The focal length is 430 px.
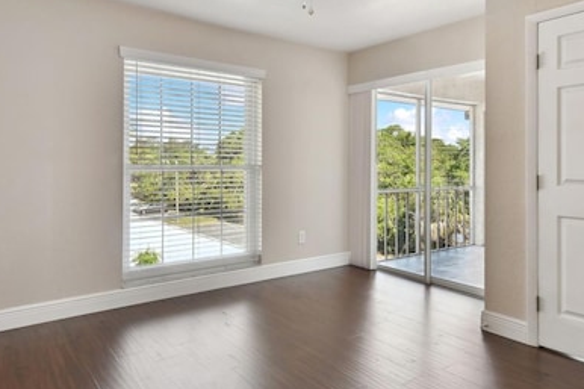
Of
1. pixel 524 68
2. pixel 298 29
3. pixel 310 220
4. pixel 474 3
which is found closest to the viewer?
pixel 524 68

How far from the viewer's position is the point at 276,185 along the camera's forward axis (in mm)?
4455

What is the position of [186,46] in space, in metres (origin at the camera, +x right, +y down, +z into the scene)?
(-0.95, -1.34, 3.72)

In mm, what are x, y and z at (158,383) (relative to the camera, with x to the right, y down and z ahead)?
(-726, 1008, 2353)

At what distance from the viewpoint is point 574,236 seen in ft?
9.11

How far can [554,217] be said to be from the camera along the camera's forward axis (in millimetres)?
2860

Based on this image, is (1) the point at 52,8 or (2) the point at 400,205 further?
(2) the point at 400,205

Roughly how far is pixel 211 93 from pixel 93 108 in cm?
107

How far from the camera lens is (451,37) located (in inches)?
156

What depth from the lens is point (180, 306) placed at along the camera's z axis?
3570mm

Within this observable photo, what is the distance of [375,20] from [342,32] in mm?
451

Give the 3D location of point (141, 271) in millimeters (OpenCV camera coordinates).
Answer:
(-1278, 640, 3610)

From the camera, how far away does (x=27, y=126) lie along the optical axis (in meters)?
2.97

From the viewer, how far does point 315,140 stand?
475 centimetres

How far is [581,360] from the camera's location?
109 inches

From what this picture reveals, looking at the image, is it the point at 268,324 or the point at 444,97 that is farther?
the point at 444,97

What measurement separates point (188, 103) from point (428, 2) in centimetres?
220

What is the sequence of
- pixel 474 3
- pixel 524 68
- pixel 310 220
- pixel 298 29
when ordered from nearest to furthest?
1. pixel 524 68
2. pixel 474 3
3. pixel 298 29
4. pixel 310 220

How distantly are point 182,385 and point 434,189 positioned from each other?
315cm

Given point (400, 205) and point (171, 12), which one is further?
point (400, 205)

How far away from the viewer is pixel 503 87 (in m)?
3.03

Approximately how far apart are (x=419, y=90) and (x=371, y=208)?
137 centimetres

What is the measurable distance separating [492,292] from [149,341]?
2411mm
